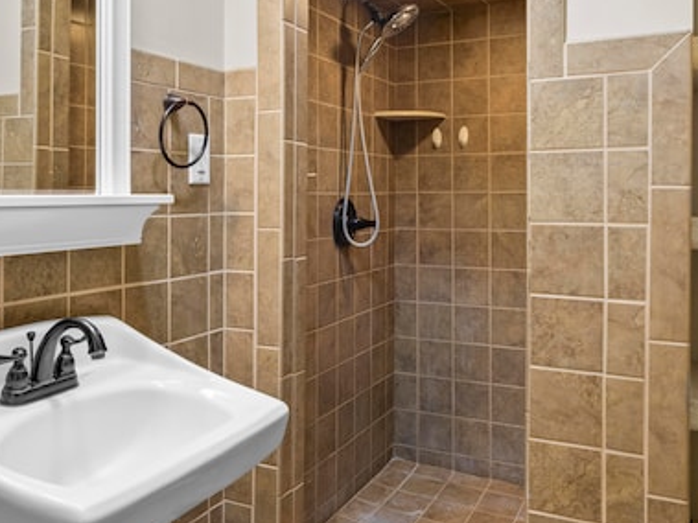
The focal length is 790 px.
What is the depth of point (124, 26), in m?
1.405
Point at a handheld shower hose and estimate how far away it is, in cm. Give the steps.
Position in the image: (345, 205)
Opposite edges: (349, 245), (380, 13)
Size in pixels = sqrt((380 - 349)^2 + (245 - 13)^2) = 234 px
Real size ≈ 66.8 cm
Distance from the camera = focal length * real size / size in pixels = 790 * 66.8 / 234 = 225.5 cm
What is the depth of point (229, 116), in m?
1.688
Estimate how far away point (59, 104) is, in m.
1.315
